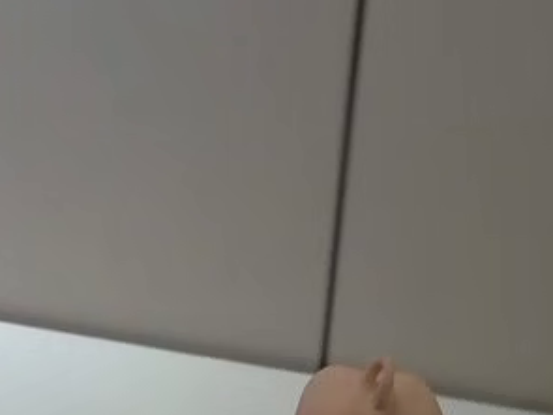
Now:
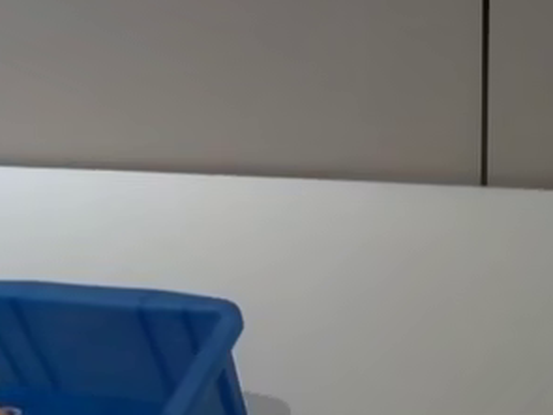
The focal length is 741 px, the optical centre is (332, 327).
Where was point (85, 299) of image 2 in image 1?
out of view
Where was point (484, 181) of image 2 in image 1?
[324, 360]
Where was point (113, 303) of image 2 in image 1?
out of view
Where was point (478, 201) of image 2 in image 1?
hidden
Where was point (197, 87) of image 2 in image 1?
[13, 228]
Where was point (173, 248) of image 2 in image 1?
out of view
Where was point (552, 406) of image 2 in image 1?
out of view
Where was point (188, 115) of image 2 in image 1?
out of view
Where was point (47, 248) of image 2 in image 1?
out of view
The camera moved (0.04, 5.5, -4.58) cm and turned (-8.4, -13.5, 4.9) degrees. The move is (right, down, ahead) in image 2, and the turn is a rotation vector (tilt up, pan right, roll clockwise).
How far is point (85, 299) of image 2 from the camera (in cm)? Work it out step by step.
Match in image 1: out of view, so can't triangulate
Depth by eye ≈ 36.1 cm
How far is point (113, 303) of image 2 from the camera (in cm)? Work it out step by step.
Match in image 1: out of view, so can't triangulate
Depth by eye ≈ 35.5 cm
